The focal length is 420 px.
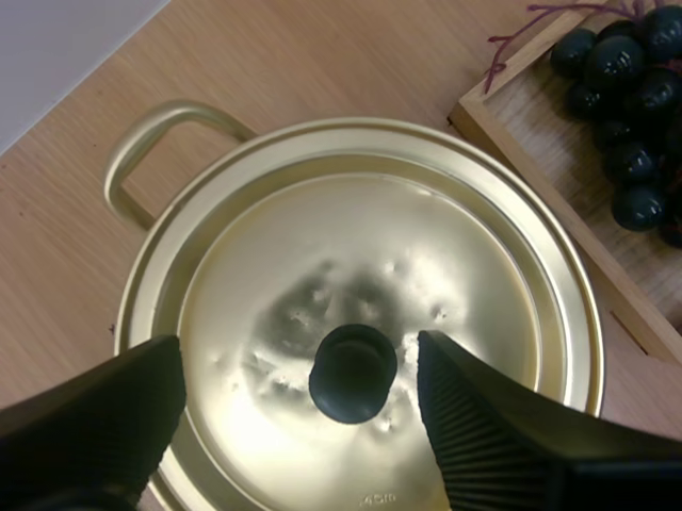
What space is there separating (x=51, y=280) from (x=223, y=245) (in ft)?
0.466

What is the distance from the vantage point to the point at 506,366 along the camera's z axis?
14.5cm

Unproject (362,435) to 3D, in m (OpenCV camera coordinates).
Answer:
(0.005, 0.063, 0.143)

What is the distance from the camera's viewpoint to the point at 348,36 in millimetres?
217

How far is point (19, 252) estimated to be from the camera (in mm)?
229

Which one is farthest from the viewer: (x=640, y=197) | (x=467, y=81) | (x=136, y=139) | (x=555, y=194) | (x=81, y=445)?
(x=467, y=81)

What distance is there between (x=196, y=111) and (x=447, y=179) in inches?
3.45

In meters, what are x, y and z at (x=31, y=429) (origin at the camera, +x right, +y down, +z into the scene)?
(-0.048, 0.027, 0.062)

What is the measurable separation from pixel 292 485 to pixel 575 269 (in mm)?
126

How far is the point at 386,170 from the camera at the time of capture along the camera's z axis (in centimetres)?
15.0

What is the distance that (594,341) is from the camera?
0.460ft

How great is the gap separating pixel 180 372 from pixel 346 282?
0.060 metres

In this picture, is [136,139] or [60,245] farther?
[60,245]

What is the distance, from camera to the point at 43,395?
7.7 centimetres

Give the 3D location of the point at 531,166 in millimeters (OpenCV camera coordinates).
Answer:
(84, -40, 189)

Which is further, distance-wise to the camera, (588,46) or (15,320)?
(15,320)

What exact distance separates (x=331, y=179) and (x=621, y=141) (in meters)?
0.130

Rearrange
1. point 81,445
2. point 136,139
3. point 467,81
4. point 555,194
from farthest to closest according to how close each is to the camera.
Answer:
point 467,81
point 555,194
point 136,139
point 81,445

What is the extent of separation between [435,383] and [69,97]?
24.6 centimetres

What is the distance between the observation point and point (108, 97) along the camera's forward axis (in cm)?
22.6

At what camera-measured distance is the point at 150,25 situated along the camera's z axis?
0.224 meters

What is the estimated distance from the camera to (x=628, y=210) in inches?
6.75
